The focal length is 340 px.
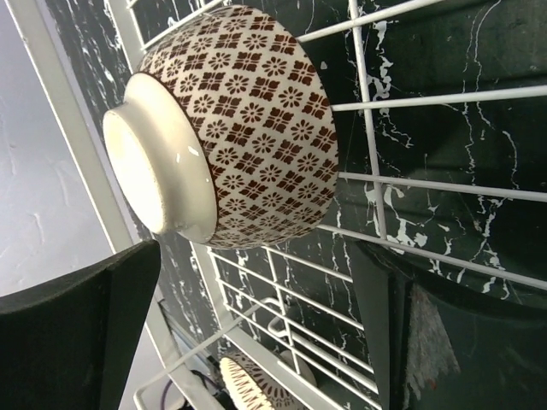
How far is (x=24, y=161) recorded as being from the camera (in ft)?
1.84

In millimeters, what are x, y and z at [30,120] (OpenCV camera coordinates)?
(-406, -145, 553)

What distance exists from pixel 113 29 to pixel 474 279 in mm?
415

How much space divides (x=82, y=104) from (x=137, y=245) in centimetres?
57.9

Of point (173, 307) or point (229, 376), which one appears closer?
point (229, 376)

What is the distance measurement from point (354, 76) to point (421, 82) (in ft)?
0.12

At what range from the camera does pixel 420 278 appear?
0.313 ft

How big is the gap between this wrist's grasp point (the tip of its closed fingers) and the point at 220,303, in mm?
318

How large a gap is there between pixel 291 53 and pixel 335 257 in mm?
150

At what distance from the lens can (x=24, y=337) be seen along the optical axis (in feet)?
0.21

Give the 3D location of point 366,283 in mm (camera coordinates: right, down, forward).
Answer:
(36, 29, 130)

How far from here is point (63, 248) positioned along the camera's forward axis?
24.66 inches

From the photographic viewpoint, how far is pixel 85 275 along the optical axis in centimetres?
9.7

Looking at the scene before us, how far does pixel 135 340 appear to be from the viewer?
4.73 inches

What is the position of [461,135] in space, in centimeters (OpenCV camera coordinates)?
(7.8, -3.0, 13.8)

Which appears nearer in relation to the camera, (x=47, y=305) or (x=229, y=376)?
(x=47, y=305)

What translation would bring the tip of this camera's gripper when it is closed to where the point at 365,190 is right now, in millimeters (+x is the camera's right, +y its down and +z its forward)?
(59, -26, 39)

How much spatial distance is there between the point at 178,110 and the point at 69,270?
65.8 centimetres

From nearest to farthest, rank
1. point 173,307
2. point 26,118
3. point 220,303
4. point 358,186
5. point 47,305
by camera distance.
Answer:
point 47,305 → point 358,186 → point 220,303 → point 26,118 → point 173,307

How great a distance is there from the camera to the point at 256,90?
0.364 feet

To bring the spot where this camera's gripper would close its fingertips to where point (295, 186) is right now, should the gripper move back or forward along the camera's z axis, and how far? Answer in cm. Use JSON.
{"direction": "back", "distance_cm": 2.6}

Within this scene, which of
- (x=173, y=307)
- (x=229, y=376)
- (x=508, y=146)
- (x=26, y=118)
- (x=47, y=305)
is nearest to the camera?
(x=47, y=305)

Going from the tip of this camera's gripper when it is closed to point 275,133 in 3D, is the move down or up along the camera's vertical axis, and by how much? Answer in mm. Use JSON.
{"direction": "up", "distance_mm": 42}

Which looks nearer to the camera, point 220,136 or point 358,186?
point 220,136

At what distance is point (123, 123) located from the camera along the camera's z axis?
11.9cm

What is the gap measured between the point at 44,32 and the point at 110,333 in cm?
18.5

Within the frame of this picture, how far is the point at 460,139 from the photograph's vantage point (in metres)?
0.14
